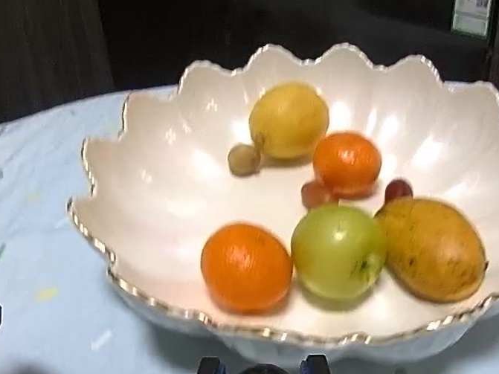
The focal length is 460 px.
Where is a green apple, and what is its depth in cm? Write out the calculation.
Location: (338, 251)
Edges: (291, 257), (384, 257)
Span in pixels = 384 − 291 = 93 px
True span ≈ 4.5 cm
Distance = focal length × true span / span in pixels = 460 × 4.5 / 93 = 22.3 cm
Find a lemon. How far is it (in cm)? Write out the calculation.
Location: (288, 120)
Edges: (248, 122), (329, 122)
Span in pixels = 329 − 248 = 81 px
True span ≈ 5.6 cm
Distance = focal length × true span / span in pixels = 460 × 5.6 / 81 = 31.8 cm
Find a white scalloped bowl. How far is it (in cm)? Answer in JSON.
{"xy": [149, 183], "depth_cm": 28.8}
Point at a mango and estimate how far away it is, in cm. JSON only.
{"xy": [431, 247], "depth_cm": 21.5}
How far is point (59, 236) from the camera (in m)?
0.296
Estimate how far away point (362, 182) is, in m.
0.283
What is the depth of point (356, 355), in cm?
17.0
